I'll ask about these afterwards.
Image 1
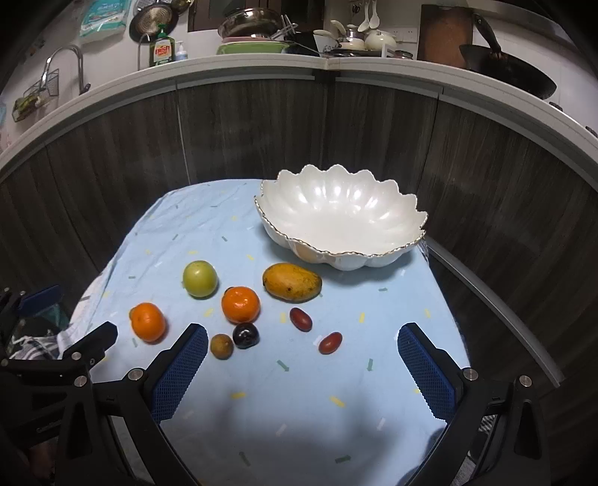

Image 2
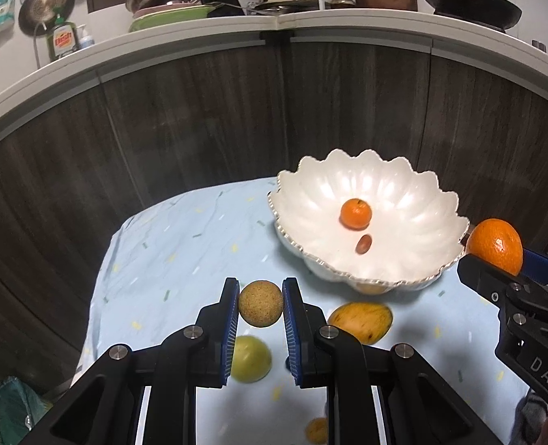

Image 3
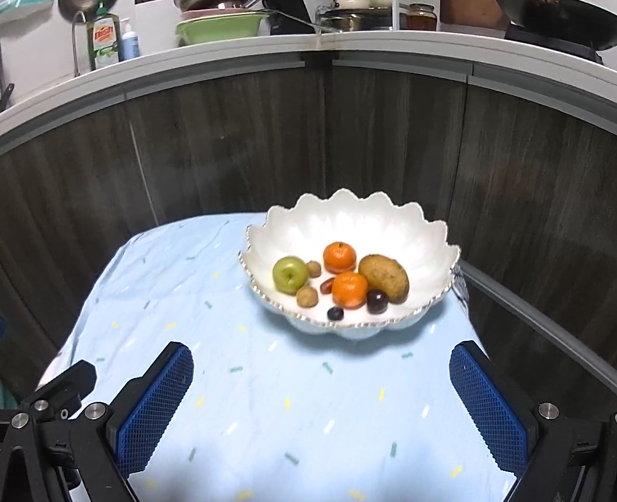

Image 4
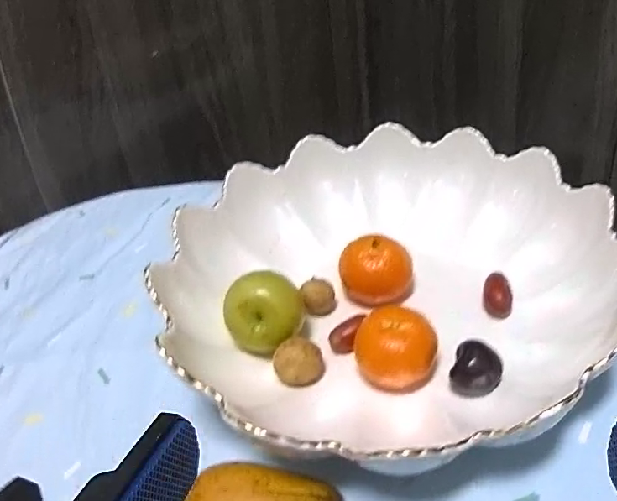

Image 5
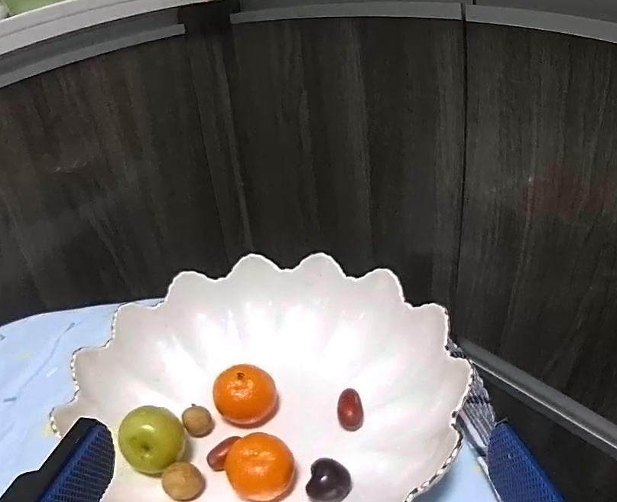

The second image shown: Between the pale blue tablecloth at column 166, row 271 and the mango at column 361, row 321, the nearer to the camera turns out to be the mango.
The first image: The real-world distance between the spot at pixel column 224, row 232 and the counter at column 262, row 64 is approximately 457 millimeters.
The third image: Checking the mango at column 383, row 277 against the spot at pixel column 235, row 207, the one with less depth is the mango at column 383, row 277.
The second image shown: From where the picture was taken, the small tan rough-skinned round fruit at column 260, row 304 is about 107 millimeters away.
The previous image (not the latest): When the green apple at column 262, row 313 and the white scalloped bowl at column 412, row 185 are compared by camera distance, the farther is the white scalloped bowl.
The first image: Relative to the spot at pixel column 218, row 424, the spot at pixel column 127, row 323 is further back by 69 millimeters.
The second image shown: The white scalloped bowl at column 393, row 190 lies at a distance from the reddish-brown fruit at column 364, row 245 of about 146 millimeters.
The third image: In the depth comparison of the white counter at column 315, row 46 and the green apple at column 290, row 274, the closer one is the green apple.
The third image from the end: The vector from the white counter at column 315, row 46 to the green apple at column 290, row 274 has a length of 530 millimeters.
